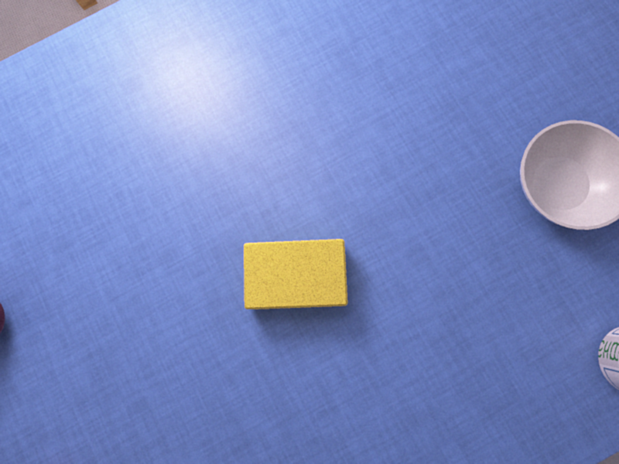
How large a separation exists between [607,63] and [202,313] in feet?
1.691

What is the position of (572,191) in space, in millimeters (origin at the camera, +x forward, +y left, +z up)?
(445, -273, 42)

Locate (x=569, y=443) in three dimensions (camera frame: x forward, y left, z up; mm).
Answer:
(410, -248, -203)

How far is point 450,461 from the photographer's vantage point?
1.356ft

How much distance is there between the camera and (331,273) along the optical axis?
0.417 metres

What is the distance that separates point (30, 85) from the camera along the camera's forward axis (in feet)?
1.646

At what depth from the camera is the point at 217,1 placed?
507 millimetres

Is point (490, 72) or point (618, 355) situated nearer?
point (618, 355)

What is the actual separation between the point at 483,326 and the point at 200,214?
12.49 inches

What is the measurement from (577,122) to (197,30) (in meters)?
0.423

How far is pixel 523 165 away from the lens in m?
0.419

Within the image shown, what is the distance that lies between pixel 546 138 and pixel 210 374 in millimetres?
419

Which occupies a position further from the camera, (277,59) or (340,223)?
(277,59)

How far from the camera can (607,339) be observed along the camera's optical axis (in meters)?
0.413

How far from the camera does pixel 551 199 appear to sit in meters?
0.445

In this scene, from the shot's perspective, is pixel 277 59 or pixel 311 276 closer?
pixel 311 276

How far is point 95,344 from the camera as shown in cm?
44.9
